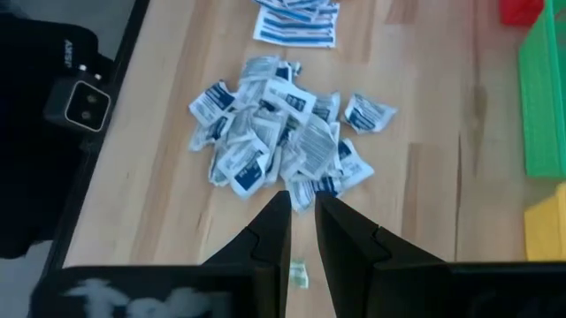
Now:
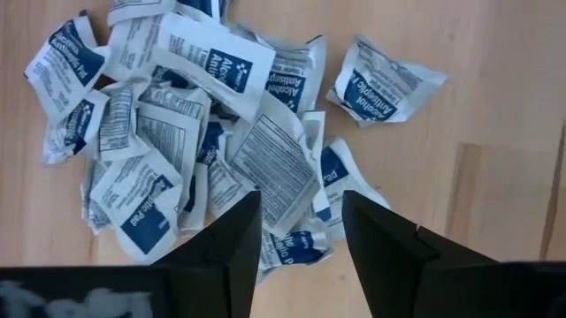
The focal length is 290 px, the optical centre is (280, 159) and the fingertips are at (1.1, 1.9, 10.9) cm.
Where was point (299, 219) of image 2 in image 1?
[327, 169]
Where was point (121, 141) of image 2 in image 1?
[242, 132]
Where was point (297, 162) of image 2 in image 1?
[327, 142]
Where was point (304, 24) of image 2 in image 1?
[330, 86]
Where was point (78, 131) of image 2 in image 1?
[217, 131]
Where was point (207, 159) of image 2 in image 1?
[281, 143]
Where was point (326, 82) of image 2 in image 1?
[340, 112]
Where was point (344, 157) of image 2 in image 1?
[349, 146]
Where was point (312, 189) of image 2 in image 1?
[333, 154]
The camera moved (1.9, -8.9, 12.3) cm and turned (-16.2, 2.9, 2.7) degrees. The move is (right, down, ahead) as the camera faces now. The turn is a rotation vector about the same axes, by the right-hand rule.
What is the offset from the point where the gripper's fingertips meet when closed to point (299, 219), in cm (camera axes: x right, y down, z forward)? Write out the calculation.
In image 1: (327, 169)
Lens distortion: small
Without the rotation = (327, 169) rotated by (16.2, -2.9, -2.7) degrees = (312, 84)
Parallax in y = 84 - 219 = -135 px
Pixels from centre = 84 - 159 = -75 px
Depth = (focal length * move down - pixels from centre * move ahead) / parallax = (290 * (-8.9) - (-75) * 12.3) / (-135) = (-2581 - (-922.5)) / (-135) = -1658.5 / (-135) = 12.3 cm
Right of the camera = (x - centre x) * depth / focal length = (299 - 280) * 12.3 / 290 = 0.8 cm
Down from the camera = (y - centre y) * depth / focal length = (219 - 159) * 12.3 / 290 = 2.5 cm
From the fingertips = (right, down, depth) - fingertips = (0.8, 2.5, 12.3) - (1.1, 1.9, 10.9) = (-0.3, 0.6, 1.4) cm
Would the fingertips close on that exact spot? maybe
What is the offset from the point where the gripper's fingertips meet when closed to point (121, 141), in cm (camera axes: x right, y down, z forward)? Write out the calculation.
In image 1: (242, 132)
Lens distortion: small
Without the rotation = (242, 132) rotated by (16.2, -2.9, -2.7) degrees = (220, 46)
Parallax in x = 220 - 121 = 99 px
Pixels from centre = 220 - 280 = -60 px
Depth = (focal length * move right - pixels from centre * move ahead) / parallax = (290 * 1.9 - (-60) * 12.3) / 99 = (551 - (-738)) / 99 = 1289 / 99 = 13.0 cm
Right of the camera = (x - centre x) * depth / focal length = (121 - 280) * 13.0 / 290 = -7.1 cm
Down from the camera = (y - centre y) * depth / focal length = (141 - 159) * 13.0 / 290 = -0.8 cm
From the fingertips = (right, down, depth) - fingertips = (-7.1, -0.8, 13.0) - (1.1, 1.9, 10.9) = (-8.2, -2.7, 2.1) cm
Would the fingertips close on that exact spot? no
